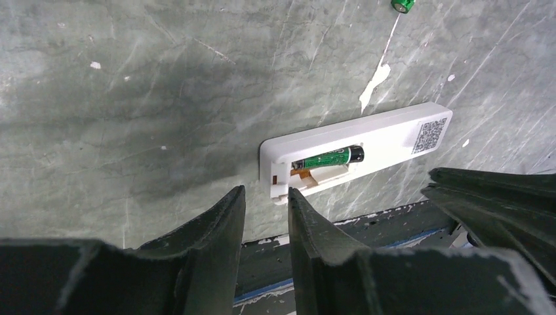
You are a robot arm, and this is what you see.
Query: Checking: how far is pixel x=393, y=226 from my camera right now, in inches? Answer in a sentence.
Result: Pixel x=393, y=226 is at a depth of 12.3 inches.
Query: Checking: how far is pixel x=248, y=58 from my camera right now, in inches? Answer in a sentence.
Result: Pixel x=248, y=58 is at a depth of 5.2 inches.
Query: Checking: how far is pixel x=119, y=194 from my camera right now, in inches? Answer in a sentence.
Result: Pixel x=119, y=194 is at a depth of 5.4 inches.
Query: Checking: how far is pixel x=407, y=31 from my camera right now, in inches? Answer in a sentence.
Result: Pixel x=407, y=31 is at a depth of 6.7 inches.
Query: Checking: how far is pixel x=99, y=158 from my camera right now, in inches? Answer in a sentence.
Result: Pixel x=99, y=158 is at a depth of 4.9 inches.
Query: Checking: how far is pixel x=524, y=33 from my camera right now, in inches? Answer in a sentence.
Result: Pixel x=524, y=33 is at a depth of 9.3 inches.
